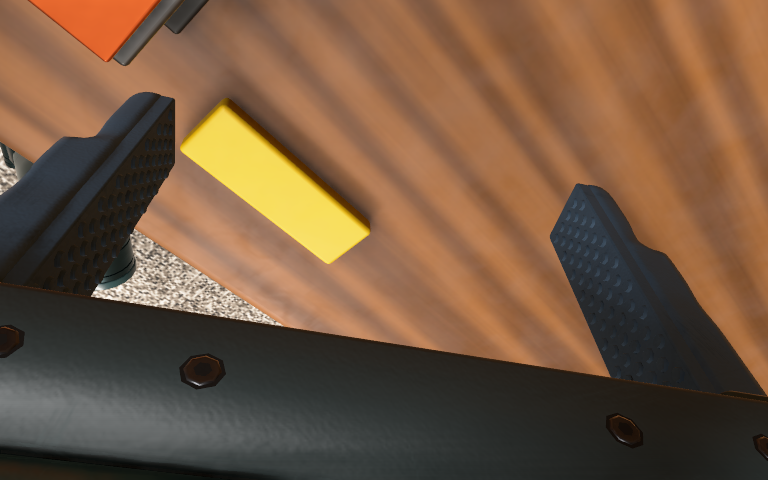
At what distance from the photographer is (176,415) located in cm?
5.4

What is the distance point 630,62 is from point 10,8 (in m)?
0.406

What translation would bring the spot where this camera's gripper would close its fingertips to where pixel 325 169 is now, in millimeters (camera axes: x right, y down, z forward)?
(-43, -35, 261)

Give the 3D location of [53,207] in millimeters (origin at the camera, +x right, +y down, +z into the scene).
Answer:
(-57, -6, 92)

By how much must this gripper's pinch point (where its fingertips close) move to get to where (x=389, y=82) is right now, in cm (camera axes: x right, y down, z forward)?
(0.5, -9.1, 22.3)

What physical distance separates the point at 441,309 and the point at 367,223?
0.132 meters

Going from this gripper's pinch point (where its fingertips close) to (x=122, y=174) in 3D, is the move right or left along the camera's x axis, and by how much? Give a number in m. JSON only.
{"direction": "left", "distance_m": 0.052}

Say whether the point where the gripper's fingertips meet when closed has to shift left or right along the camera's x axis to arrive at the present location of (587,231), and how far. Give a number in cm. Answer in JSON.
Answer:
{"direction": "right", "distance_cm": 5.5}

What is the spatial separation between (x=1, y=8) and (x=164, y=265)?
46.14 inches

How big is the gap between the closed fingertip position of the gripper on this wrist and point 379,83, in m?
0.240

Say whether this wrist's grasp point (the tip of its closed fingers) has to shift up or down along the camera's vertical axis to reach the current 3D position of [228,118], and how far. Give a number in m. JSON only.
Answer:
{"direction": "up", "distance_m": 0.063}

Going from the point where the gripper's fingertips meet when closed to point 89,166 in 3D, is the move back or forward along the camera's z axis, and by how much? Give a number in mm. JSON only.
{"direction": "back", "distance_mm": 47}

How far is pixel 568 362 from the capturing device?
0.579 metres

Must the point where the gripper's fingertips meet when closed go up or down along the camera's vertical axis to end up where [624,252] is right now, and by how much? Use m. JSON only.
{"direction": "down", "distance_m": 0.022}

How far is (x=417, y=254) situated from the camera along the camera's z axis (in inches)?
18.54

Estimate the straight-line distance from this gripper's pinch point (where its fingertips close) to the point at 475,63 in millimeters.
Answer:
251

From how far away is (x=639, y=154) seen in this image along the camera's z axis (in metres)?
0.426

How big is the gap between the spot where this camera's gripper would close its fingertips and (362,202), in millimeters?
283

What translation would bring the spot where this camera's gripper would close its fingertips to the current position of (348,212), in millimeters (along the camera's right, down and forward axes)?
(-26, -3, 267)

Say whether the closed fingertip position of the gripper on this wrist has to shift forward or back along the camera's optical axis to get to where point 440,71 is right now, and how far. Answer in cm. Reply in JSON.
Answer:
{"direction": "forward", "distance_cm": 22.1}
